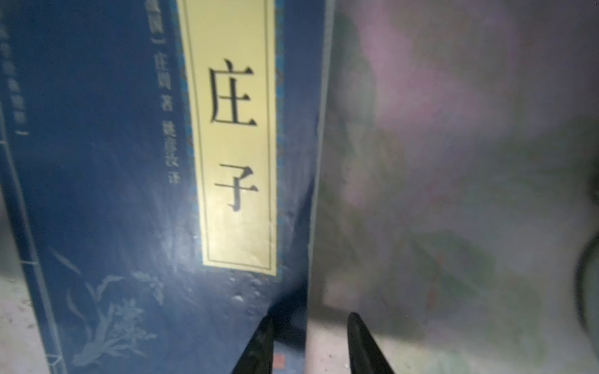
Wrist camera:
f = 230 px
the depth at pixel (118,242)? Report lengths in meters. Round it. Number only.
0.09
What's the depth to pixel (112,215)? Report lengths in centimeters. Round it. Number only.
9
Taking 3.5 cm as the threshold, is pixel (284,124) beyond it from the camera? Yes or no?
Yes
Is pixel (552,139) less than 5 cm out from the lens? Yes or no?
No
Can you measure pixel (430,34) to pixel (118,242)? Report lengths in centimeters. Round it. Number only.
13
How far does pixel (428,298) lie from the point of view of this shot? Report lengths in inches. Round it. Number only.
4
